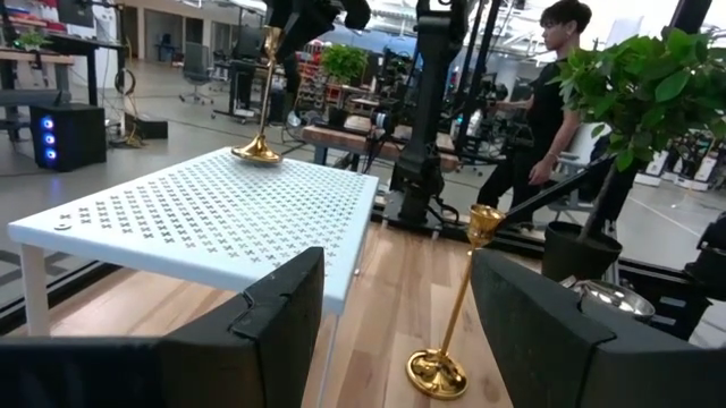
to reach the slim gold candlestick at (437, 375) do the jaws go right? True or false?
true
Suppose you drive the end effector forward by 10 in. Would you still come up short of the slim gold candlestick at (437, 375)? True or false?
false
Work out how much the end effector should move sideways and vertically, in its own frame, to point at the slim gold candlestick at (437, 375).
2.5 in to the right, then 9.6 in down
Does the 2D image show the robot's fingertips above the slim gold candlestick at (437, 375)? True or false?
true
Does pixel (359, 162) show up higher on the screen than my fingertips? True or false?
true
